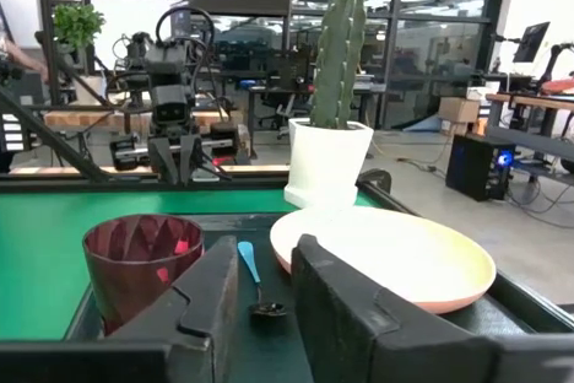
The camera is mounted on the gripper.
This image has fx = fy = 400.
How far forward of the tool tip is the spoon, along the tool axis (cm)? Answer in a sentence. The forward offset of the spoon from the gripper's fingertips along the tool axis is 22 centimeters.
